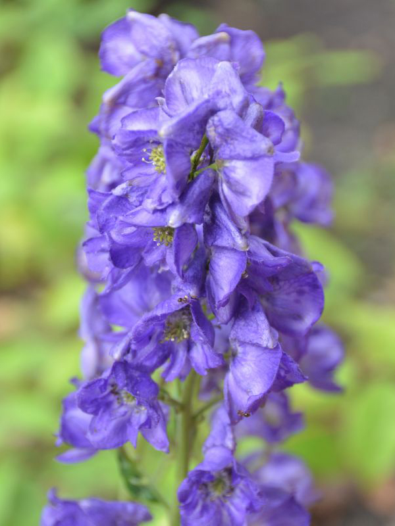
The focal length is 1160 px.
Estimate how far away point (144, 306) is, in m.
0.35
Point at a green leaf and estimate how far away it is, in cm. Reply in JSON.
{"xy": [136, 480], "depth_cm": 38.2}
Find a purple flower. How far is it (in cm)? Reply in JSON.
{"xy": [250, 363], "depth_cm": 32.4}
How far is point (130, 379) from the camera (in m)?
0.33
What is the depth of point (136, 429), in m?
0.34
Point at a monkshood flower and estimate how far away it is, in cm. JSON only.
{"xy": [94, 336], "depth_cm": 38.8}
